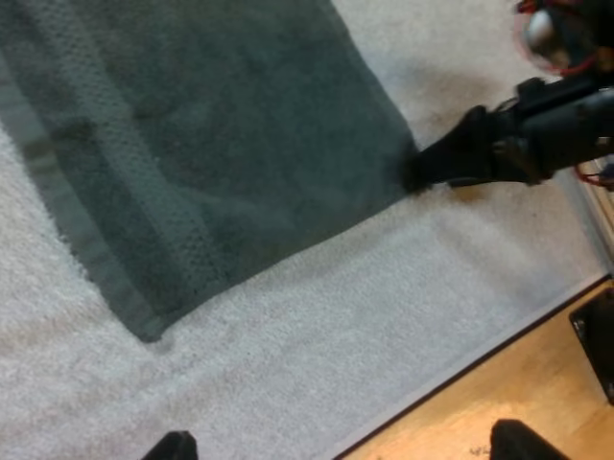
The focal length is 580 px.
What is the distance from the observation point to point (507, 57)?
1.926ft

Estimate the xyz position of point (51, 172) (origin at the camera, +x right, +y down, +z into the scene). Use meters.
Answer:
(-0.158, -0.041, 0.349)

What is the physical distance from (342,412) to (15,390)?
201 millimetres

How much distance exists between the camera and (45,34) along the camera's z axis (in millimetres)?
368

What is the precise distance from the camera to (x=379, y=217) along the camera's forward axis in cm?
45.9

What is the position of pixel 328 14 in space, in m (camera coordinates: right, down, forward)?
(0.008, -0.186, 0.484)

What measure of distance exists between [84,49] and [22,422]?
0.751 ft

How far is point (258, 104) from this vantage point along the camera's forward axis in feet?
1.409

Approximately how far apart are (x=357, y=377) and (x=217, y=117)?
0.683ft

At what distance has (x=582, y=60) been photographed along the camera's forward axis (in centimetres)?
37.2

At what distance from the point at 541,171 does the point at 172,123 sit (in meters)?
0.256

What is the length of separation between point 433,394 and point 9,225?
1.013ft

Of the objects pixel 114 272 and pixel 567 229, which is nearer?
pixel 114 272

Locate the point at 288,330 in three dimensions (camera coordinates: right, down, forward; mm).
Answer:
(-21, 61, 397)

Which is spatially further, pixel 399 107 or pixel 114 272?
pixel 399 107

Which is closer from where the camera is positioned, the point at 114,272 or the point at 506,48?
the point at 114,272

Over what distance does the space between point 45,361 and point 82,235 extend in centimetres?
7.5

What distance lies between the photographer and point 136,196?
369 mm

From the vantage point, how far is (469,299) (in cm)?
48.2

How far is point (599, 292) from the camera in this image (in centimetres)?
56.1

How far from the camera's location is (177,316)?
363 millimetres
